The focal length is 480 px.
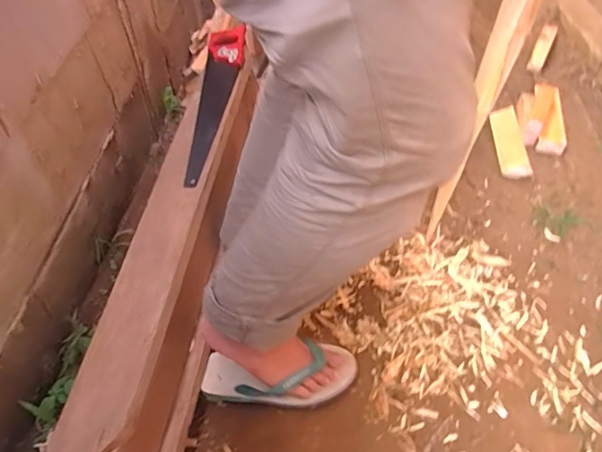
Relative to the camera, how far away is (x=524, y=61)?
162.9cm

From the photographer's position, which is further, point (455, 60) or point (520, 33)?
point (520, 33)

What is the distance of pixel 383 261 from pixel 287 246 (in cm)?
55.0

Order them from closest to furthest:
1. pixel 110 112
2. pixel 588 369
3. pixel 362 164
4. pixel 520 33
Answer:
pixel 362 164 → pixel 520 33 → pixel 588 369 → pixel 110 112

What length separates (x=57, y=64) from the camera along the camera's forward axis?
83.0 centimetres

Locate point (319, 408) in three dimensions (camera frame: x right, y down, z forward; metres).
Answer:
(0.031, 0.318, 0.833)

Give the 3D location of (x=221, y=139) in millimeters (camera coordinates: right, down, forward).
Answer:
(-157, -170, 945)

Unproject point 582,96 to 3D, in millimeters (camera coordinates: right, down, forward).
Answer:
(912, -418, 1551)

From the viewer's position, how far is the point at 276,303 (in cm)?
62.6

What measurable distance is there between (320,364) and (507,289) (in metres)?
0.44

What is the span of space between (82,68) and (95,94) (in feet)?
0.21

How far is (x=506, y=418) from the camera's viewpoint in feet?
2.60

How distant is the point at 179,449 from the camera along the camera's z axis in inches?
29.78

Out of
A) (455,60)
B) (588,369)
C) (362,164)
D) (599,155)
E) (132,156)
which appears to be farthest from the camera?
(599,155)

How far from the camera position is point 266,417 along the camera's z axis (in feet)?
2.76

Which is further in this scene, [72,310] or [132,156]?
[132,156]

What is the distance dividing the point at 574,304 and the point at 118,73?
3.600 feet

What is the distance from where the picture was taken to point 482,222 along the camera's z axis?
46.54 inches

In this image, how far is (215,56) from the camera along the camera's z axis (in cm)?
111.4

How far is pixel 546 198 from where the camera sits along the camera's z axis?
4.069 ft

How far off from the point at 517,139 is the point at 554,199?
19.2 cm

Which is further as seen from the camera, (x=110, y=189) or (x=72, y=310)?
(x=110, y=189)

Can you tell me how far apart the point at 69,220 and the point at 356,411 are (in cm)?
63.1
